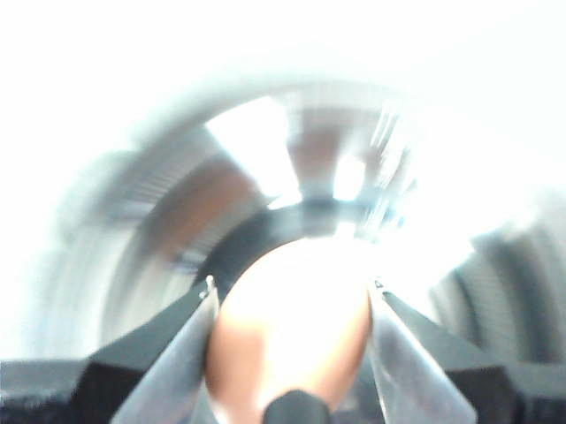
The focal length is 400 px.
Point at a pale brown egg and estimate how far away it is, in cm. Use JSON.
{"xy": [292, 327], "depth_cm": 10.1}
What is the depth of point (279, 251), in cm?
12.1
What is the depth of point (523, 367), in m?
0.067
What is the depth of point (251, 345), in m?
0.100
